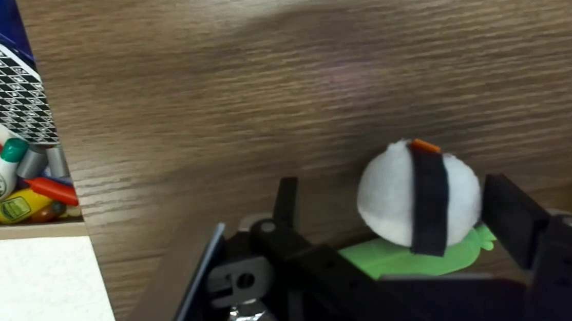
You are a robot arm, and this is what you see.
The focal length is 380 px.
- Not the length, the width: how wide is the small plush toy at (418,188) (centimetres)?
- It's about 4.9 centimetres across.
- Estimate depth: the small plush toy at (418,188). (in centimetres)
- 14.2 centimetres or so.
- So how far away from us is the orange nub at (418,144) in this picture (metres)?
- Estimated at 0.159 metres.
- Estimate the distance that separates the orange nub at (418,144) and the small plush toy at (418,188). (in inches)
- About 1.0 inches, straight-line.
